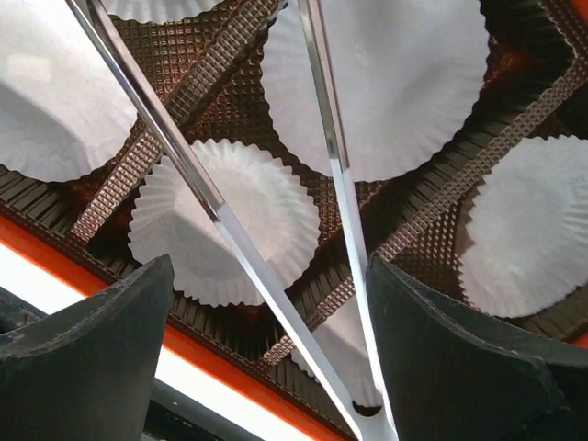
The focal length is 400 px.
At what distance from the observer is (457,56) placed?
0.566 feet

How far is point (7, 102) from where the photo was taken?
6.48 inches

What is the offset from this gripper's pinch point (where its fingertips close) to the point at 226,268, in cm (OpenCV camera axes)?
(-2.5, 0.8, 5.3)

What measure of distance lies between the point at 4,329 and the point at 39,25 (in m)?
0.182

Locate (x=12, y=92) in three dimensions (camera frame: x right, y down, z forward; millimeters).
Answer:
(-123, -56, 164)

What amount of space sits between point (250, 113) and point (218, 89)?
1.7 cm

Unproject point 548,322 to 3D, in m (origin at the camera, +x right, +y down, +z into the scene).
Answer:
(0.129, 0.052, 0.207)

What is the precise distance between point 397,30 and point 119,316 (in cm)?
16.1

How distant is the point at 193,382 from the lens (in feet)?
0.814

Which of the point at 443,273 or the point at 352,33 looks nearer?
the point at 352,33

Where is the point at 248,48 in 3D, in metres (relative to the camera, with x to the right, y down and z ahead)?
(-0.018, -0.069, 0.157)

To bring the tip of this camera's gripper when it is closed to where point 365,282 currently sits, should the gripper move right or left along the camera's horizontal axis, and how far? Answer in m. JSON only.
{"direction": "right", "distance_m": 0.037}

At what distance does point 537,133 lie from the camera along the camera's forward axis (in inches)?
7.23

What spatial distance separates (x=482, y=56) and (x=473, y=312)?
120 millimetres

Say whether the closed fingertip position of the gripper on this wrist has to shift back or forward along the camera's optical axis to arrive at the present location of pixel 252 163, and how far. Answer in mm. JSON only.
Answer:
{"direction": "forward", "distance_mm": 32}

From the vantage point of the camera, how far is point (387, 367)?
4.87 inches

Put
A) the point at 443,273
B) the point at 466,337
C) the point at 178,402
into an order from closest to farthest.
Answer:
the point at 466,337, the point at 443,273, the point at 178,402

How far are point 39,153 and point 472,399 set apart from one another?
7.39 inches

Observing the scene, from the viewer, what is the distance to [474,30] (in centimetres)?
16.7

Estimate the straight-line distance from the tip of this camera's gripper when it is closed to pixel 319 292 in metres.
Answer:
0.047

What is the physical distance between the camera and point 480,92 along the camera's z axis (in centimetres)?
18.3

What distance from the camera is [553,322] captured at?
20.6cm

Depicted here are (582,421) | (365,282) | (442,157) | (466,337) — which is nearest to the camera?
(582,421)

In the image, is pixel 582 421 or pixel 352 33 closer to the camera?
pixel 582 421

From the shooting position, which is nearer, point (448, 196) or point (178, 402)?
point (448, 196)

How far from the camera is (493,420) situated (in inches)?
2.64
